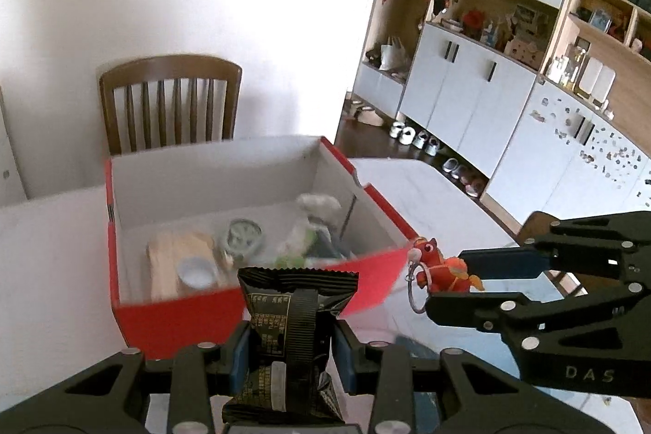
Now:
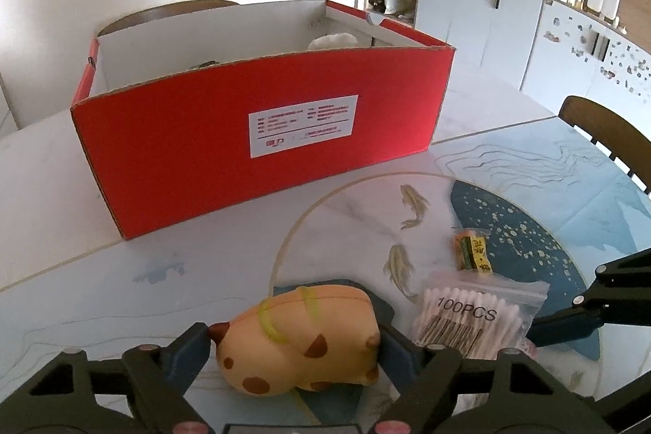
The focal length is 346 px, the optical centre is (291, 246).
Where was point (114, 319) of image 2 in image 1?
out of view
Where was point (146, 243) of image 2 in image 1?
hidden
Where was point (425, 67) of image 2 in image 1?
[389, 261]
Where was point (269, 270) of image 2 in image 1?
hidden
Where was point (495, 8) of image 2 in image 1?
[487, 80]
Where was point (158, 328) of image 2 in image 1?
out of view
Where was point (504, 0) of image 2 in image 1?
[497, 74]
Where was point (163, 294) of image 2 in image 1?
hidden
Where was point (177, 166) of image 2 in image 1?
[187, 336]
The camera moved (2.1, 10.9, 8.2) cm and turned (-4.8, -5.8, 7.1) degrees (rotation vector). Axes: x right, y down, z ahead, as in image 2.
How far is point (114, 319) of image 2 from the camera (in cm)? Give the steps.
In image 1: out of view, so can't triangulate
Estimated depth ≈ 18.4 cm
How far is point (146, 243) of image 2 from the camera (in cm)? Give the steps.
In image 1: hidden, so can't triangulate
Estimated depth ≈ 22.3 cm
